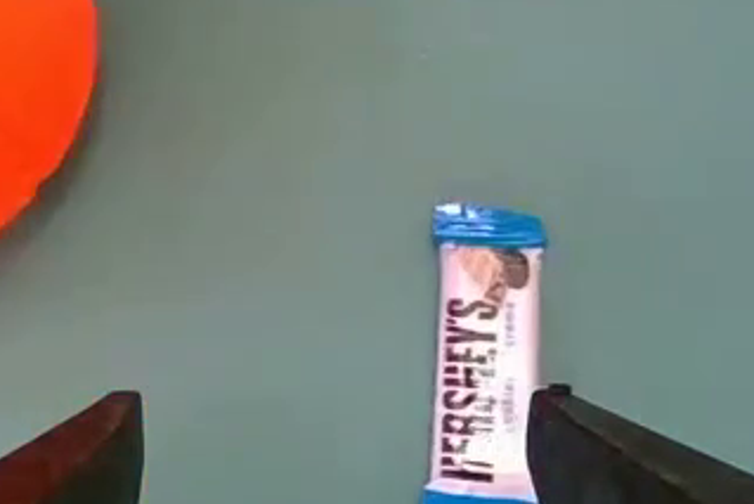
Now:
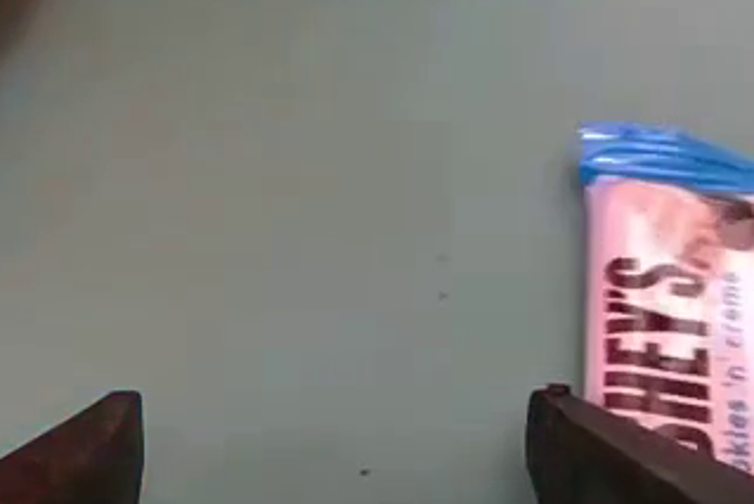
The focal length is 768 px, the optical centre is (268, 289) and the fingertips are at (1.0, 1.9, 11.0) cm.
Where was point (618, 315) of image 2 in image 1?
[452, 334]
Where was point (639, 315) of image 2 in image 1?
[462, 333]
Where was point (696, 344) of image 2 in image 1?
[490, 347]
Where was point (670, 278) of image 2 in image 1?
[479, 308]
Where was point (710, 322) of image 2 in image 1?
[498, 333]
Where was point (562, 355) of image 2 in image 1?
[425, 356]
